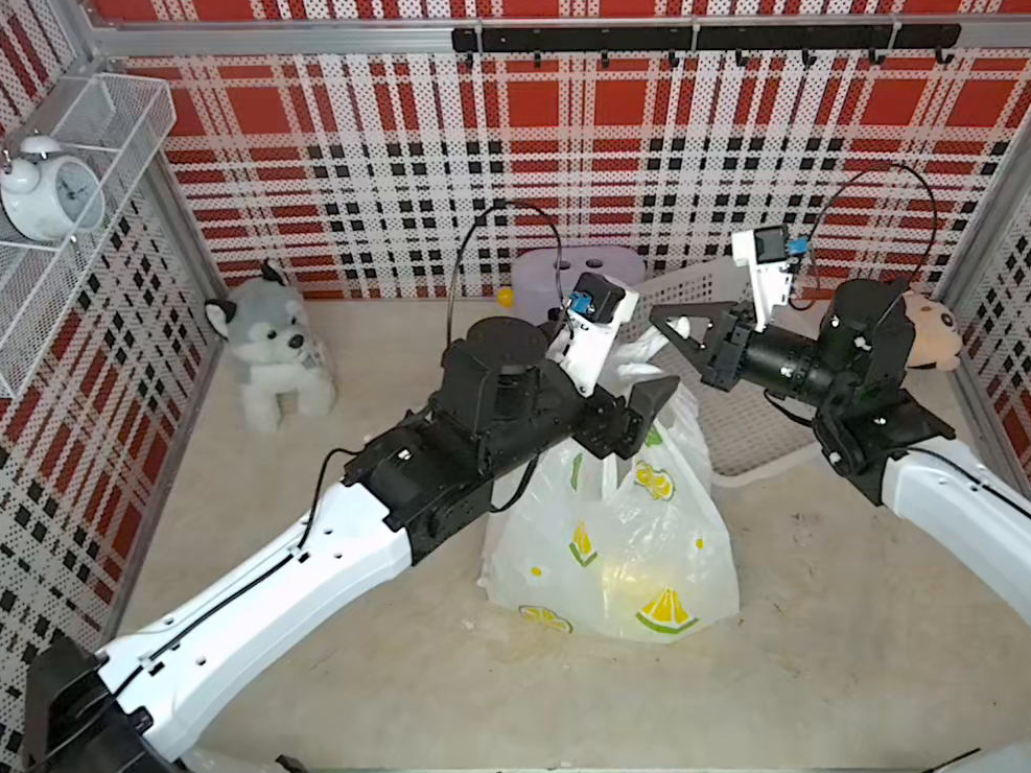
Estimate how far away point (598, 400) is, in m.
0.608
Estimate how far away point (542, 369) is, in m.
0.524
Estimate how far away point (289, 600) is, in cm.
45.4
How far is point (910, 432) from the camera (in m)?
0.606
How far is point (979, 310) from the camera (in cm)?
121.0
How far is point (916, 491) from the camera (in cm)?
57.4
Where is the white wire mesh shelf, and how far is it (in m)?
(119, 124), 0.919 m
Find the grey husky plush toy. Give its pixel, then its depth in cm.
(285, 366), 100.9 cm
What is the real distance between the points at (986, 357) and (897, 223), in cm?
25.2
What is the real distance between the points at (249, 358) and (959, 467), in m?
0.819
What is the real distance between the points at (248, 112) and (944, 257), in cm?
105.4
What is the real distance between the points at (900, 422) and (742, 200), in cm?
61.2
